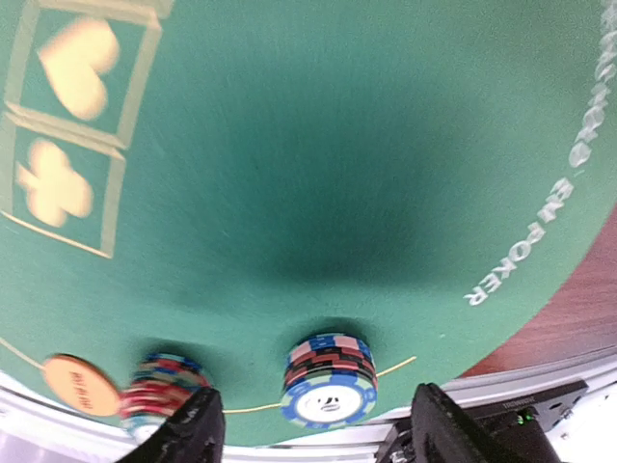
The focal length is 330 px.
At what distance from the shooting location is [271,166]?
101mm

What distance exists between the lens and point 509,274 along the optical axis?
0.427 ft

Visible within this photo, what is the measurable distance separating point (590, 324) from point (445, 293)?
0.149m

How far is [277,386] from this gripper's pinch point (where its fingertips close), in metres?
0.059

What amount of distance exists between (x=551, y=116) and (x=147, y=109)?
0.147m

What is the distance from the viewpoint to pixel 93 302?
0.381ft

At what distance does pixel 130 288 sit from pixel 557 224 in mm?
187

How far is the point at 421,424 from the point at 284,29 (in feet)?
0.414

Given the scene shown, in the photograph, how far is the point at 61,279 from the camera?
110 millimetres

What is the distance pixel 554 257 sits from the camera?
0.130m

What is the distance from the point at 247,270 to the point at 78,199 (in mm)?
69

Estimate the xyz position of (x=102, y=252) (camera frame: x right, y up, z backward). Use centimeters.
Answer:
(-8.0, -0.9, -10.7)

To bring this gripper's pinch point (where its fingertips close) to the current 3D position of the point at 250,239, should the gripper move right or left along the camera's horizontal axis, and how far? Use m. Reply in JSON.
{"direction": "left", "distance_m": 0.023}

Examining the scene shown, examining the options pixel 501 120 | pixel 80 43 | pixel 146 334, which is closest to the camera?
pixel 80 43

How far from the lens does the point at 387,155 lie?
0.103 m

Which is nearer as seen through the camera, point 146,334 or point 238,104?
point 238,104

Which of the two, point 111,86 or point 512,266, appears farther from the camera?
point 512,266

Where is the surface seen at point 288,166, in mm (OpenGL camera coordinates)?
(-8, 20, -101)

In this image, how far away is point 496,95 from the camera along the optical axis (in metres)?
0.096

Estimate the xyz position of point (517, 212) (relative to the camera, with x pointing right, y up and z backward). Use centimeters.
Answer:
(8.4, 0.7, -11.7)

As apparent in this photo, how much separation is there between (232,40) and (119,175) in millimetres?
57

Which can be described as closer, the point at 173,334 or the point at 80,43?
the point at 80,43

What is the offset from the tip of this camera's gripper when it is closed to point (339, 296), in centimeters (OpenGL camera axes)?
(0.9, 2.9, -3.3)

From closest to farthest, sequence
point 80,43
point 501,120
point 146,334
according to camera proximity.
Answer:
point 80,43 → point 501,120 → point 146,334

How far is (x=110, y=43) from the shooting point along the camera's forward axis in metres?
0.078

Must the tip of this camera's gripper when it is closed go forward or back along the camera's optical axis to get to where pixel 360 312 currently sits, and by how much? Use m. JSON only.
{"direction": "forward", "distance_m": 0.037}

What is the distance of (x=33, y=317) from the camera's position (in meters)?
0.117
